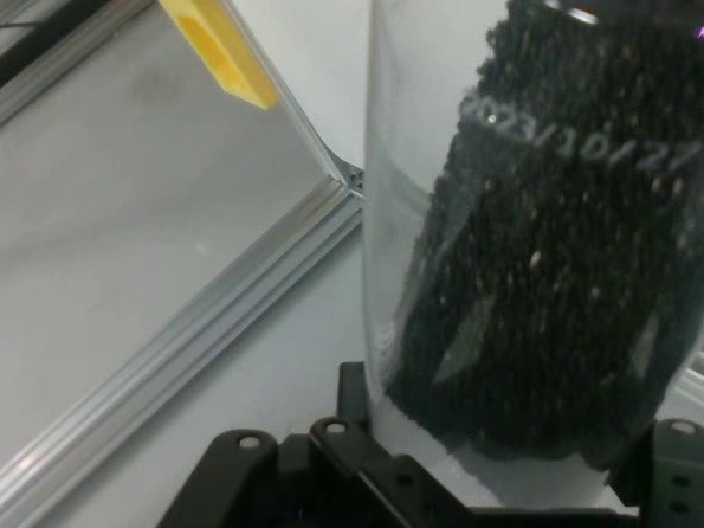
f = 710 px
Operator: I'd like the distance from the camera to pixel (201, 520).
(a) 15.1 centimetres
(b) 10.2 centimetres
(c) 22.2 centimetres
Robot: b
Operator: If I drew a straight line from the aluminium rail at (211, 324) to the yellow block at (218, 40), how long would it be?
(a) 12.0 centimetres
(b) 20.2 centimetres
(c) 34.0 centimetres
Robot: c
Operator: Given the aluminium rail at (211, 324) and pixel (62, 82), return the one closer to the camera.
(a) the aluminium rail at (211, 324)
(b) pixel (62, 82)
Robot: a
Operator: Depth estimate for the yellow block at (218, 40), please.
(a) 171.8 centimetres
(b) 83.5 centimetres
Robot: b
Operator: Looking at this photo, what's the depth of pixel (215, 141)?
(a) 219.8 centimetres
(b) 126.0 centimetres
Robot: b
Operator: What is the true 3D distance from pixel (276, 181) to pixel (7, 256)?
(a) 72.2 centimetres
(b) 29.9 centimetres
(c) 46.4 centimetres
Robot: c
